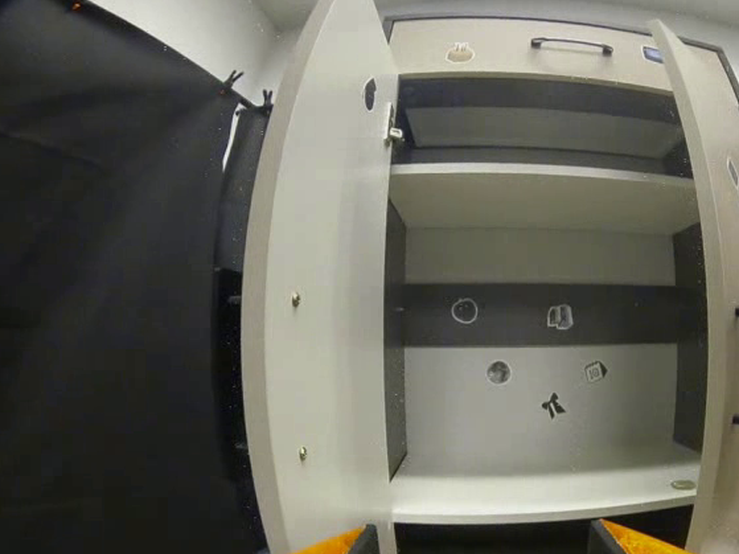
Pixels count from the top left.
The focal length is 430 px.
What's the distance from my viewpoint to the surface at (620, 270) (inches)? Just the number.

25.0

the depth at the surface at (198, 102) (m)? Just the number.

0.964

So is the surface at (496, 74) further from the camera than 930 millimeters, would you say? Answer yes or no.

no

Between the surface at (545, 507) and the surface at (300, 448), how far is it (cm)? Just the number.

31.7

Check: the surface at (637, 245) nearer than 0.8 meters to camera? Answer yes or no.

yes

